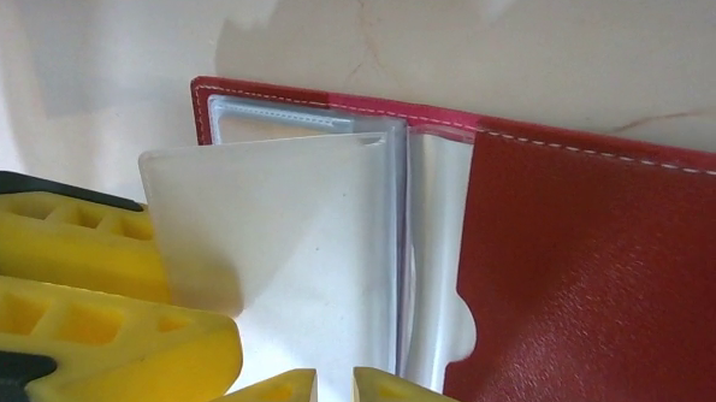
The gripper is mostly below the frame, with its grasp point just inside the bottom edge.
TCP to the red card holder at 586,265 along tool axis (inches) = 0.2
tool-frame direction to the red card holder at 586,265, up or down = up
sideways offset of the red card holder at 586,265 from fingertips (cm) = right by 4.6
